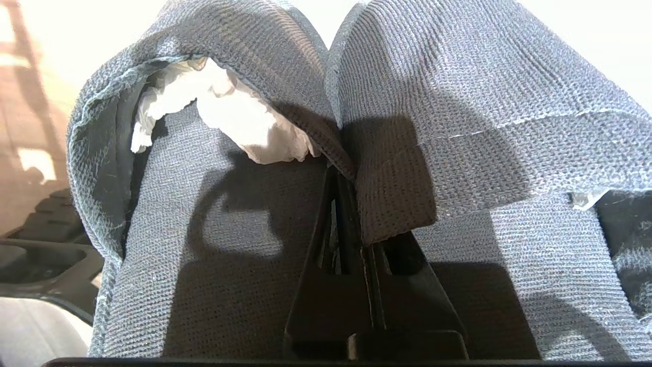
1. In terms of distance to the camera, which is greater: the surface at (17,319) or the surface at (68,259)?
surface at (68,259)
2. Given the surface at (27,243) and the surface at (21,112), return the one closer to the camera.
surface at (27,243)
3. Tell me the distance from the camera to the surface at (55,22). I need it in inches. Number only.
16.0
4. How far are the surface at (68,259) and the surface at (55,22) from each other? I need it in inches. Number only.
12.2
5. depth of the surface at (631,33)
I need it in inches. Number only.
15.5
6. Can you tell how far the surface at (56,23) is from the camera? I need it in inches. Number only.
16.0
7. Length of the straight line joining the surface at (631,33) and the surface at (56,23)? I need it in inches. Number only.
27.8
